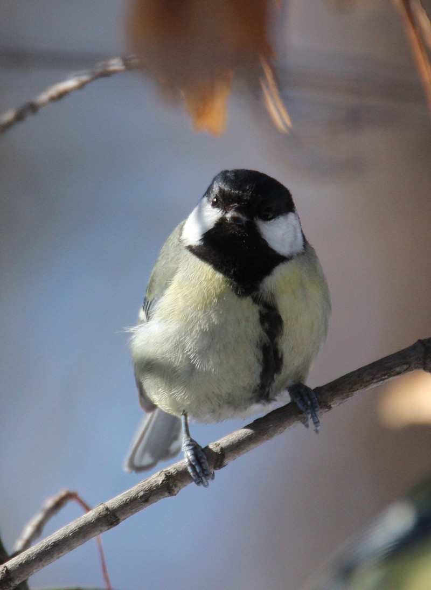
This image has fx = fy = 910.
The depth of the great tit located at (226, 318) is 27.8 cm.
Comparing the spot at pixel (331, 505) and the spot at pixel (175, 365), the smaller distance from the camera belongs to the spot at pixel (175, 365).
The great tit located at (226, 318) and the spot at pixel (175, 365) sit about 2.5 cm from each other.
distance from the spot at pixel (331, 505) to the spot at pixel (402, 160) is roughly 15.8 cm
From the viewpoint of this photo, the spot at pixel (402, 160) is 39.3 cm away.
Measured from the camera, the spot at pixel (203, 103) is 21.0 cm away.
